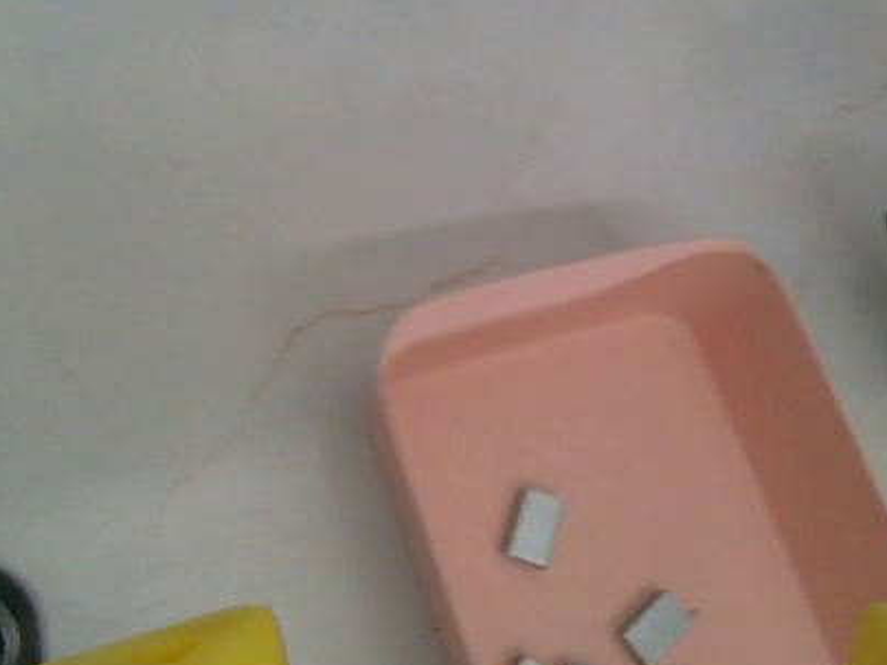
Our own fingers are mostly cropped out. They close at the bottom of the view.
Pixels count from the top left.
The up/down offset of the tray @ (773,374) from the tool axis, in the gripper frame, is 5.8 centimeters down.
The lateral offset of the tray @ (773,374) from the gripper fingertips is 6.6 centimeters right.
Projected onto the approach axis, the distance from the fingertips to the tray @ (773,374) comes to 16.9 centimeters.
